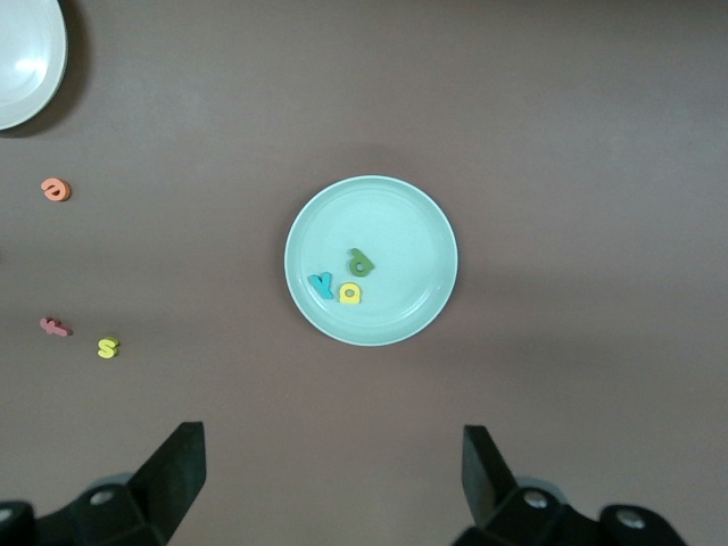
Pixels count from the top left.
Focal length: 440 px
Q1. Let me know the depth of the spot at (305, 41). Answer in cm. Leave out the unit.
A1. 48

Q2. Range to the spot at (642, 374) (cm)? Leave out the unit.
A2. 57

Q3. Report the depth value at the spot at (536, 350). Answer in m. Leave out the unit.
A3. 0.56

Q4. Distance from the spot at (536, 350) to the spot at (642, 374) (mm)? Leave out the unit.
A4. 148

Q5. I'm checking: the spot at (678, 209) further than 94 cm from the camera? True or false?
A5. False.

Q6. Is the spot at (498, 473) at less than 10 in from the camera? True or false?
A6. True.

